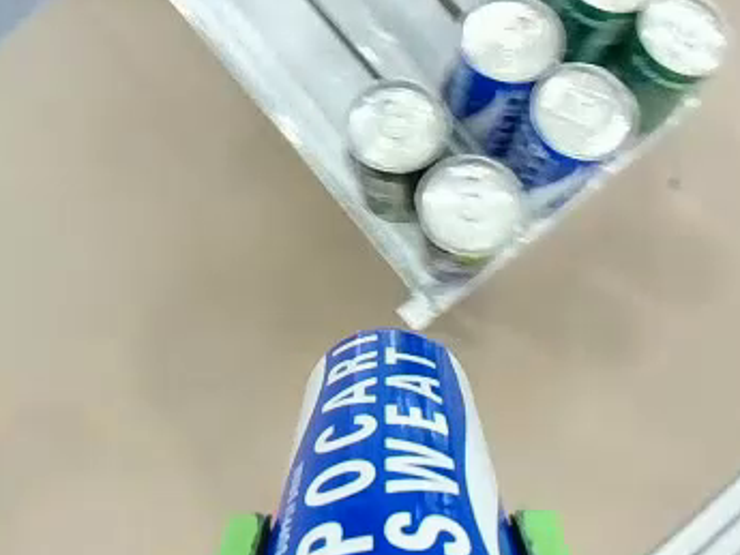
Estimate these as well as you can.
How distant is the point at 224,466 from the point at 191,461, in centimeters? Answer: 2.2 cm
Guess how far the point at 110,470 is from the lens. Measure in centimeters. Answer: 49.6 cm
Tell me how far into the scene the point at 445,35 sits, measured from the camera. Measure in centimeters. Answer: 52.2 cm
